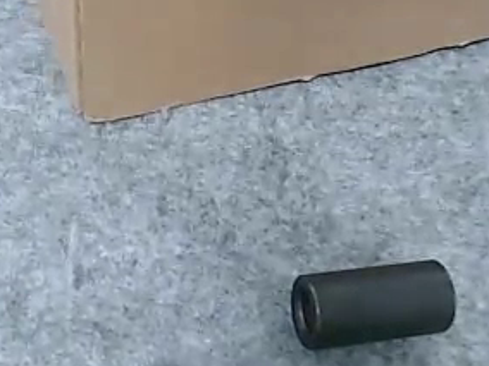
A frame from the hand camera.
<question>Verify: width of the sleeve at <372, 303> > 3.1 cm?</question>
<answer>No</answer>
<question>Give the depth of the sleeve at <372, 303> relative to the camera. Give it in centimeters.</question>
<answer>Roughly 17.8 cm</answer>
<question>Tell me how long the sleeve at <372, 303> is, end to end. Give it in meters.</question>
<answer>Roughly 0.037 m</answer>
